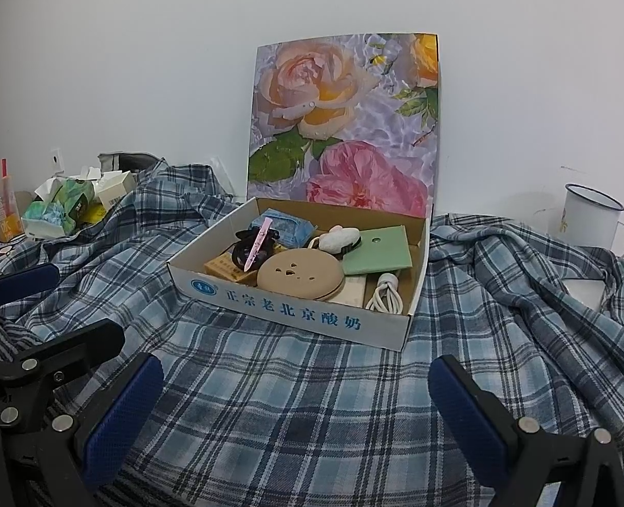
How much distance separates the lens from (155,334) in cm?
25.7

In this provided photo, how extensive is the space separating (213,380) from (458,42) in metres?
0.56

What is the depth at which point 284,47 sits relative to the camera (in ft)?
1.46

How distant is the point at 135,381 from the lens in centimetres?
8.1

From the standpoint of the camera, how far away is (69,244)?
0.41m

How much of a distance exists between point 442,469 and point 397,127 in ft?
1.32

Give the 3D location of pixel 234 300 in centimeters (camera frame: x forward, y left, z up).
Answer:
(28.3, 7.1, -4.3)

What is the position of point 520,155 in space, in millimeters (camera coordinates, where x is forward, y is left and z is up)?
(429, -351, 165)

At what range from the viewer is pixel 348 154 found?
0.44m

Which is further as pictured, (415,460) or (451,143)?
(451,143)

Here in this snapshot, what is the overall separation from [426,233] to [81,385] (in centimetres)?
37.0

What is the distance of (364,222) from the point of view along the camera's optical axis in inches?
15.60

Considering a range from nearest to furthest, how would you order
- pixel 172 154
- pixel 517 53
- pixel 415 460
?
1. pixel 415 460
2. pixel 517 53
3. pixel 172 154

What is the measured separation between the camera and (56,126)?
2.418 ft

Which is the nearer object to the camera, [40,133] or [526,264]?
[526,264]

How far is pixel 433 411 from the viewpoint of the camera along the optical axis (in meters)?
0.18

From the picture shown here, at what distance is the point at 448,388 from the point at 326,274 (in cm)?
20.6

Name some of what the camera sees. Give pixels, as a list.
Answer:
- white coiled cable (384, 299)
- enamel mug (590, 217)
